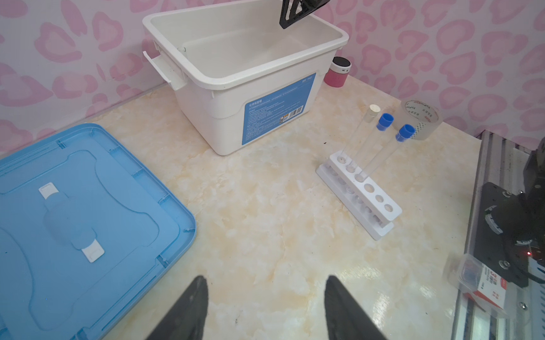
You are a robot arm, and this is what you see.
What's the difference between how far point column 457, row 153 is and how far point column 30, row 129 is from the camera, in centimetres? 14
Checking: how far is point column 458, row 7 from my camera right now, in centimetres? 51
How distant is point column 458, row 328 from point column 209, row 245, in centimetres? 37
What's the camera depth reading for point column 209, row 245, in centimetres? 32
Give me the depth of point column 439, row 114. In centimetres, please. 54
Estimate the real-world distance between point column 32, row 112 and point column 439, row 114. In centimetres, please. 88
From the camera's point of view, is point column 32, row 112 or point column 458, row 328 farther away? point column 32, row 112
